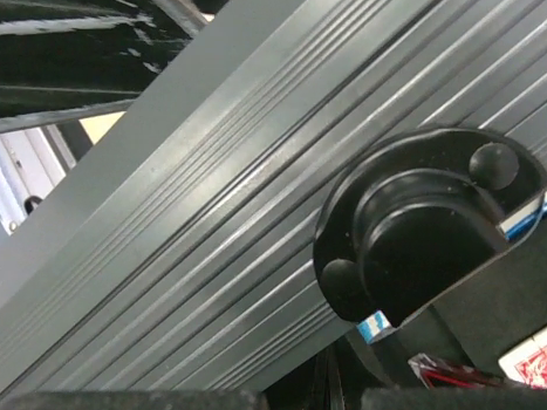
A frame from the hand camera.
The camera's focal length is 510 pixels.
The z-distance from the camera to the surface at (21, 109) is 12.2 cm.
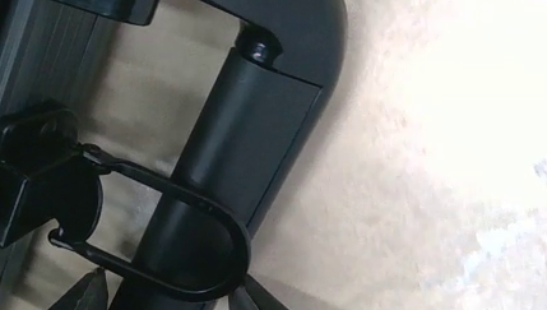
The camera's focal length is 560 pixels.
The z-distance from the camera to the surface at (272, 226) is 15.4 cm.
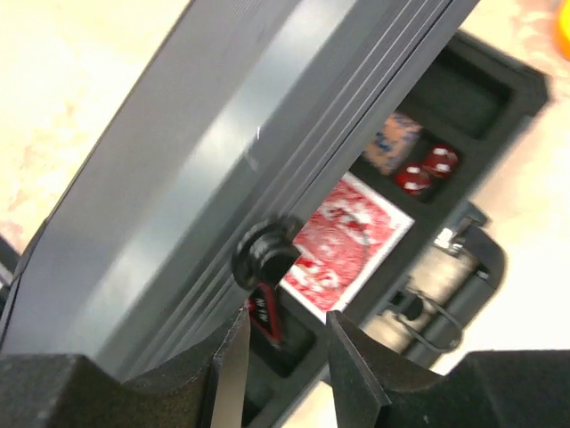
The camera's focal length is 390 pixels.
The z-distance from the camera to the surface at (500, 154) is 24.1 cm.
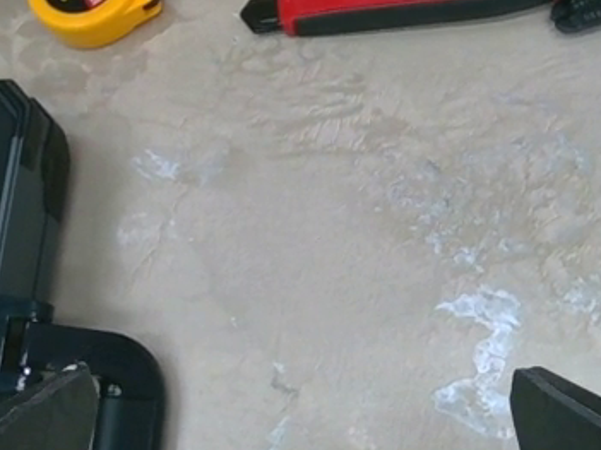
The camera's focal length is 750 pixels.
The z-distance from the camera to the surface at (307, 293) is 31.9 cm.
